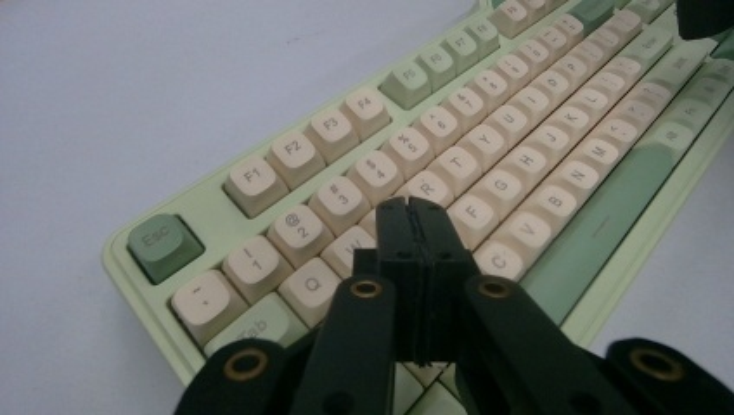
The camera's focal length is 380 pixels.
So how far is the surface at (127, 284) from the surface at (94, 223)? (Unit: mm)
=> 65 millimeters
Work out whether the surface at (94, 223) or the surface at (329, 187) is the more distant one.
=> the surface at (94, 223)
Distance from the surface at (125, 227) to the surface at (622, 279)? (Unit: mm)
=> 183 millimeters
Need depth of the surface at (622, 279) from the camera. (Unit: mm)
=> 138 millimeters
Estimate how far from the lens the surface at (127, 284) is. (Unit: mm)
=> 124 millimeters
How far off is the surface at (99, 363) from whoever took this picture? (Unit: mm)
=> 137 millimeters
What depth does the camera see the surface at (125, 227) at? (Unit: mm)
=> 135 millimeters
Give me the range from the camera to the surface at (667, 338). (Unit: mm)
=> 147 millimeters
